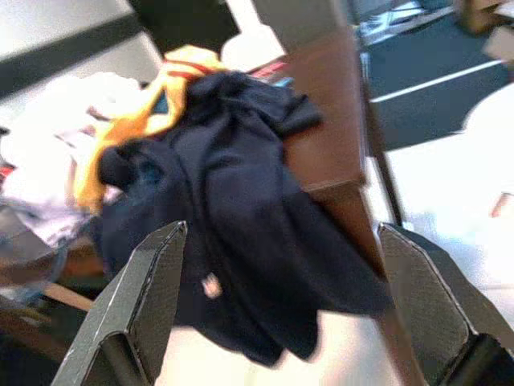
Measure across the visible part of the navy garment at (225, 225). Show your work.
True size: about 32.7 cm
Edges: (184, 116), (277, 358)
Size in pixels = sqrt((277 - 184)^2 + (358 - 116)^2) = 259 px
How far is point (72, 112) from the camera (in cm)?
51.4
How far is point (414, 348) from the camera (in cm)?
8.7
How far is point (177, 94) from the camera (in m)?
0.437
